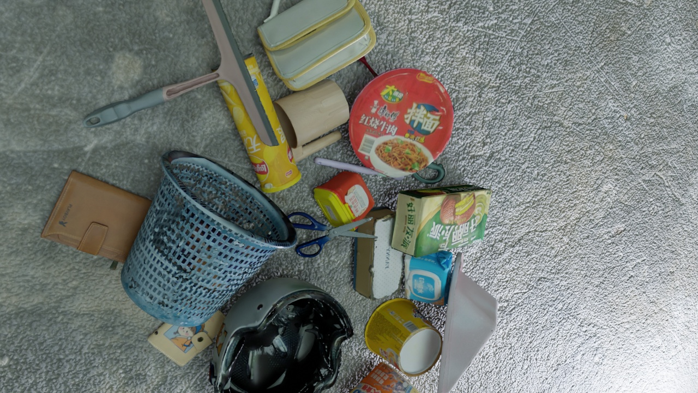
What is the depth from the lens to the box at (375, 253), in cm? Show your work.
Edge pixels: (380, 207), (377, 298)
Physical span across the view ≈ 17.6 cm
Span in the image = √((380 − 377)² + (298 − 207)²) = 91 px
Focal length ≈ 500 px
Distance = focal length × physical span / span in the image = 500 × 17.6 / 91 = 96.7 cm
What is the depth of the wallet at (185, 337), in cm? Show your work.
Edge pixels: (164, 355), (220, 310)
Physical span across the view ≈ 12.2 cm
Span in the image = √((220 − 164)² + (355 − 310)²) = 72 px
Distance = focal length × physical span / span in the image = 500 × 12.2 / 72 = 84.7 cm
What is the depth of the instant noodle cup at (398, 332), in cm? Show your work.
Edge pixels: (372, 313), (438, 359)
Physical span across the view ≈ 16.6 cm
Span in the image = √((438 − 372)² + (359 − 313)²) = 80 px
Distance = focal length × physical span / span in the image = 500 × 16.6 / 80 = 103.8 cm
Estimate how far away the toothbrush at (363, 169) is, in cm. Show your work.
Edge pixels: (314, 160), (402, 178)
Physical span across the view ≈ 16.8 cm
Span in the image = √((402 − 314)² + (178 − 160)²) = 90 px
Distance = focal length × physical span / span in the image = 500 × 16.8 / 90 = 93.3 cm
